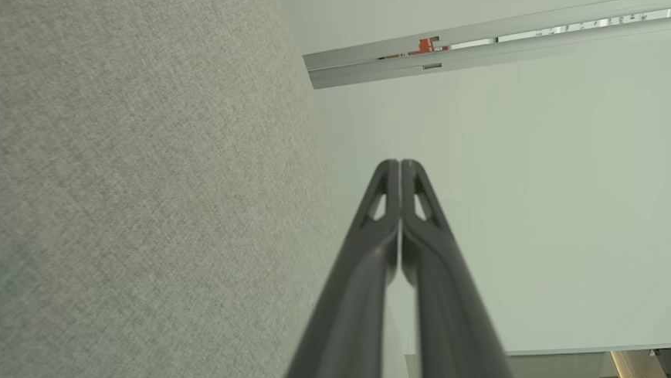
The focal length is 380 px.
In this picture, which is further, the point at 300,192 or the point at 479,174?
the point at 479,174

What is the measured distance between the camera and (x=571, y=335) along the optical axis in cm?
103.2

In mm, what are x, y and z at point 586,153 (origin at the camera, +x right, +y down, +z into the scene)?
(508, -69, 698)

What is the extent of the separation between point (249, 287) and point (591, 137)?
0.72 metres

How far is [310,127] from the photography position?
1.236ft

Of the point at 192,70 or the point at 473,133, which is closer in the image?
the point at 192,70

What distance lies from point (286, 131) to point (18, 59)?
0.20 meters

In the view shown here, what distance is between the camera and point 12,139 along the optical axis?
139 millimetres

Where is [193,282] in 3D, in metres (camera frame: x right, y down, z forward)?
(-0.074, 0.049, 0.214)

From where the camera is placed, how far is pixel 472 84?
2.188 ft

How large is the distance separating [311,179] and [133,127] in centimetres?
19.8

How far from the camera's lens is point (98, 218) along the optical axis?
0.550 feet

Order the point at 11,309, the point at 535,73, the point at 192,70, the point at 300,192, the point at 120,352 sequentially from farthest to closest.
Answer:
the point at 535,73
the point at 300,192
the point at 192,70
the point at 120,352
the point at 11,309

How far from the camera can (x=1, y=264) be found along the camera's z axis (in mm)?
137

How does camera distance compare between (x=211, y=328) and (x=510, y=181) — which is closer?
(x=211, y=328)

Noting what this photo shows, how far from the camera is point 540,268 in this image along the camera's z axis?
90.4 cm

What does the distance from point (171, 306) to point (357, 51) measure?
1.919 feet

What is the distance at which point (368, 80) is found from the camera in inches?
27.86

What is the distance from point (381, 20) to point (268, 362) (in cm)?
56.5

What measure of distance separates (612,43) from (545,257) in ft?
1.73

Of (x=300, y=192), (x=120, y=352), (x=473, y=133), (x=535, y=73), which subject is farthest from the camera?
(x=473, y=133)

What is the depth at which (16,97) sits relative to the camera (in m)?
0.14

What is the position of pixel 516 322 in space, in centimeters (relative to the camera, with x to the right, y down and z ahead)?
(50.9, 37.9, 103.8)
